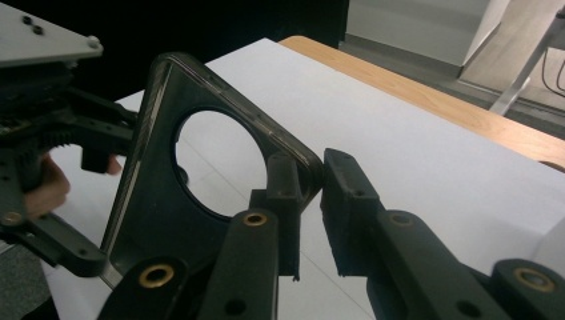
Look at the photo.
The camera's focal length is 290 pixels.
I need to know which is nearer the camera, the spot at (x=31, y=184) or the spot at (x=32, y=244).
The spot at (x=32, y=244).
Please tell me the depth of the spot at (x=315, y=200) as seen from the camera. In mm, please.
332mm.
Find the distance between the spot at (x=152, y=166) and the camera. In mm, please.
127mm.
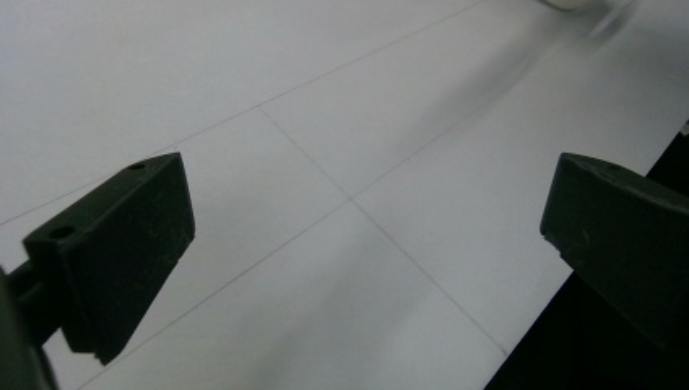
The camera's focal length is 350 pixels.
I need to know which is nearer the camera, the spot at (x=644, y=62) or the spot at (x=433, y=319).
The spot at (x=433, y=319).
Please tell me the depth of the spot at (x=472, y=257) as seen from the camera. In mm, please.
187mm.
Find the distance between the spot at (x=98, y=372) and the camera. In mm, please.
140mm.
